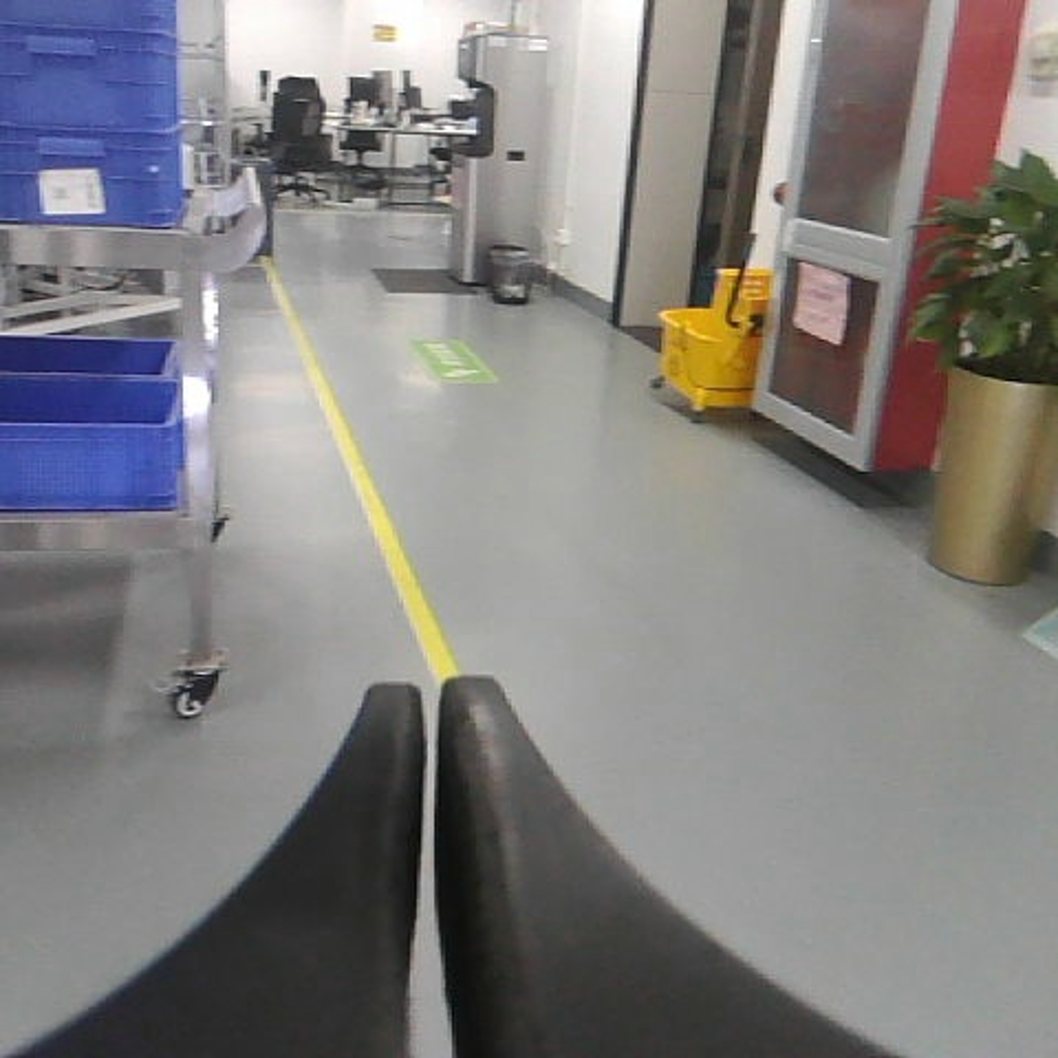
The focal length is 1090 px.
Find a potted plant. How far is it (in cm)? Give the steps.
Pixel: (1048, 263)
Endpoints: (1001, 582), (1053, 173)
Span in the image = √((1053 − 1001)² + (582 − 173)²) = 412 px
Physical span ≈ 98.0 cm
Distance from the camera = focal length × physical span / span in the image = 1090 × 98.0 / 412 = 259.3 cm
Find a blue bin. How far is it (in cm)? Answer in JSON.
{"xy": [54, 441], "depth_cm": 182.6}
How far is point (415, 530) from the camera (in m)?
2.84
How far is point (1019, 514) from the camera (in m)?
2.68
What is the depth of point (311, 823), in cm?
8.7
